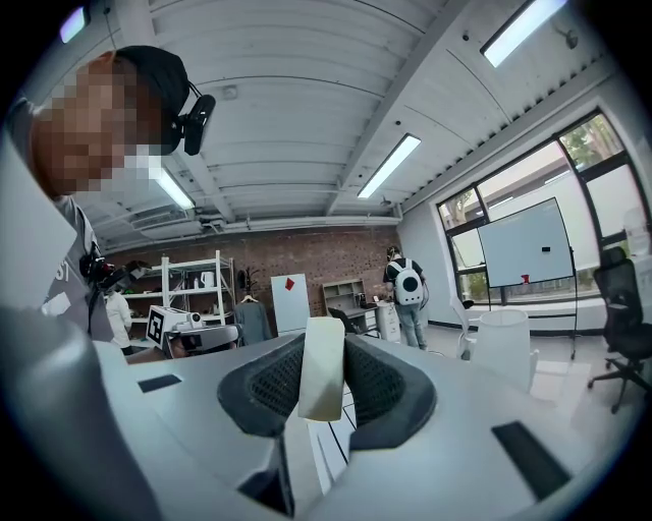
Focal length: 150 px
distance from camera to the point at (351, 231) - 3.52 m.
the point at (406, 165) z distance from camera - 2.08 m.
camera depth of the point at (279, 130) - 1.30 m.
